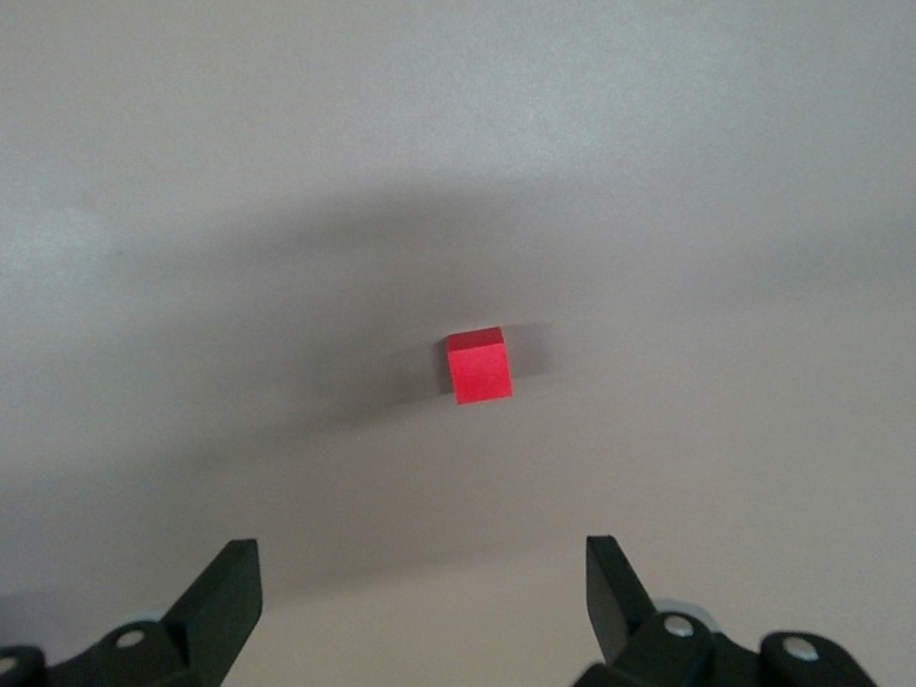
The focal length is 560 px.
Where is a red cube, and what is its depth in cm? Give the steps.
Pixel: (475, 367)
Opposite edges: (473, 331), (485, 400)
Size in the image = √((485 − 473)² + (400 − 331)²) = 70 px
Actual size ≈ 4.5 cm
Distance from the camera = focal length × actual size ÷ size in the image = 560 × 4.5 ÷ 70 = 36.0 cm
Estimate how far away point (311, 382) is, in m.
0.374
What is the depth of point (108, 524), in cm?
40.7
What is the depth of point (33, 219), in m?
0.340
